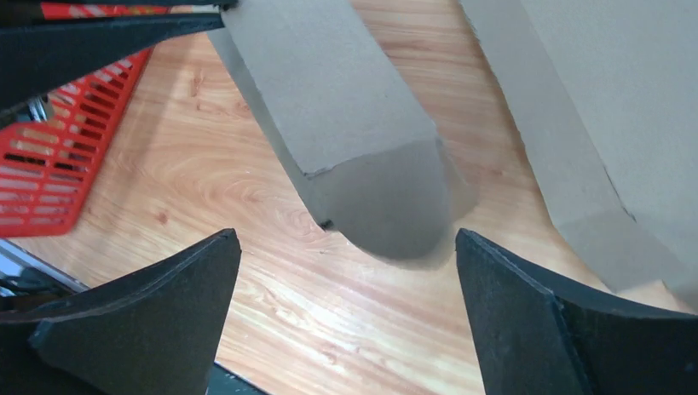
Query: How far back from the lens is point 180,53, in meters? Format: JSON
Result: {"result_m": 0.473}
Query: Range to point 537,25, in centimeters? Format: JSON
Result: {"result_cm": 32.1}
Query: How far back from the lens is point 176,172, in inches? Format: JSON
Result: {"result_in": 17.3}
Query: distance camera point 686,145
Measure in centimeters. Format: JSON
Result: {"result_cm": 26.9}
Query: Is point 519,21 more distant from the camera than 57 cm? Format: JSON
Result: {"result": false}
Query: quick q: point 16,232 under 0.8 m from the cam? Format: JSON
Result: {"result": true}
